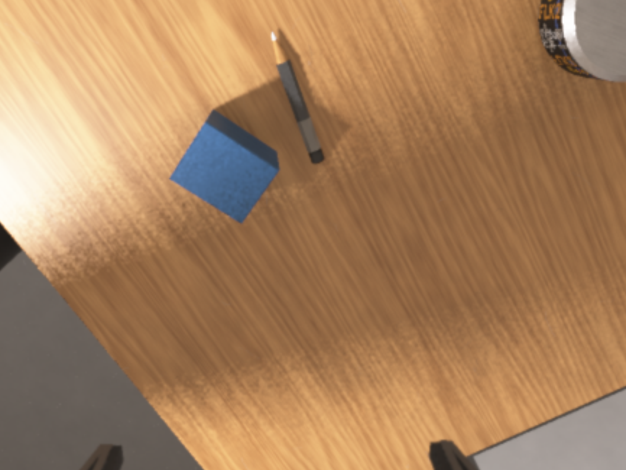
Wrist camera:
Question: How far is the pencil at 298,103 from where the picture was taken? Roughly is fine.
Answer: 13 inches

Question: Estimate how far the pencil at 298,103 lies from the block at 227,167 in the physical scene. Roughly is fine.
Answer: 3 inches

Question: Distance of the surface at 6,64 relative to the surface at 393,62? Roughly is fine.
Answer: 10 inches

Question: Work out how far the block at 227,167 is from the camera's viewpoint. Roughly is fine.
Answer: 12 inches

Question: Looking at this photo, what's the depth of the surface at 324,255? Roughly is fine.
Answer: 15 inches

